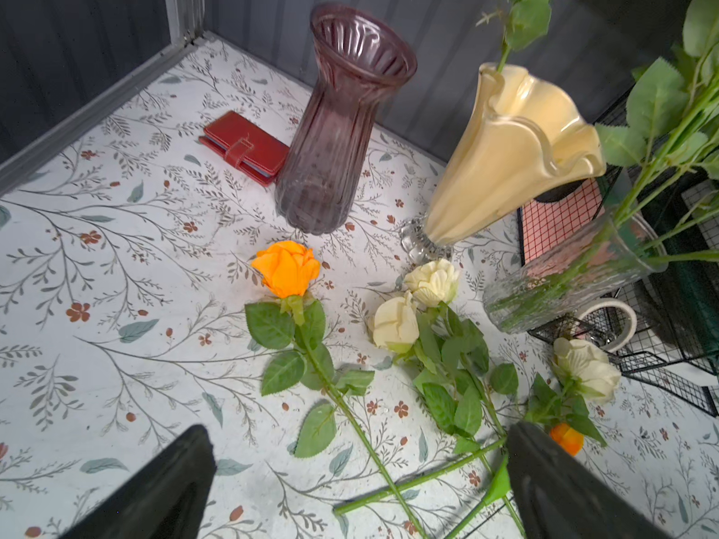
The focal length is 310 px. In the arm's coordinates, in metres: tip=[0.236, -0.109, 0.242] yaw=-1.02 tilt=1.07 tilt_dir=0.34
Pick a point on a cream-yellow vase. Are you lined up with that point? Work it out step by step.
Cream-yellow vase: at (530, 146)
Where the gripper would land if lowered straight down: (264, 461)
Offset right in the image ≈ 0.169 m
Offset up in the image ≈ 0.219 m
Image right, in the arm's axes = (cos(yaw), sin(yaw)) = (cos(-1.02), sin(-1.02)) = (0.523, -0.852)
Image up, in the arm's axes = (-sin(yaw), cos(yaw)) = (0.852, 0.523)
Move = offset right × image right + offset up × image up = 0.169 × (0.523, -0.852) + 0.219 × (0.852, 0.523) = (0.275, -0.029) m
Goal = tip + move = (0.236, -0.109) + (0.275, -0.029) = (0.511, -0.138) m
Length of the move = √(0.275² + (-0.029)²) = 0.277 m
Lined up (within 0.02 m)? 0.277 ≥ 0.02, so no
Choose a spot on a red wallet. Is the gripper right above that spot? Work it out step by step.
Red wallet: at (249, 148)
Where the gripper would land if lowered straight down: (264, 461)
Offset right in the image ≈ -0.075 m
Offset up in the image ≈ 0.331 m
Image right, in the arm's axes = (cos(yaw), sin(yaw)) = (cos(-1.02), sin(-1.02)) = (0.523, -0.852)
Image up, in the arm's axes = (-sin(yaw), cos(yaw)) = (0.852, 0.523)
Move = offset right × image right + offset up × image up = -0.075 × (0.523, -0.852) + 0.331 × (0.852, 0.523) = (0.243, 0.237) m
Goal = tip + move = (0.236, -0.109) + (0.243, 0.237) = (0.479, 0.128) m
Length of the move = √(0.243² + 0.237²) = 0.339 m
Lined up (within 0.02 m)? 0.339 ≥ 0.02, so no
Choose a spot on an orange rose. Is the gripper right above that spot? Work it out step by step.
Orange rose: at (289, 267)
Where the gripper would land if lowered straight down: (264, 461)
Offset right in the image ≈ -0.006 m, after correcting for the viewing angle (in raw pixels, the point is right of the landing spot)
Offset up in the image ≈ 0.161 m
Image right, in the arm's axes = (cos(yaw), sin(yaw)) = (cos(-1.02), sin(-1.02)) = (0.523, -0.852)
Image up, in the arm's axes = (-sin(yaw), cos(yaw)) = (0.852, 0.523)
Move = offset right × image right + offset up × image up = -0.006 × (0.523, -0.852) + 0.161 × (0.852, 0.523) = (0.134, 0.089) m
Goal = tip + move = (0.236, -0.109) + (0.134, 0.089) = (0.370, -0.020) m
Length of the move = √(0.134² + 0.089²) = 0.161 m
Lined up (within 0.02 m)? 0.161 ≥ 0.02, so no
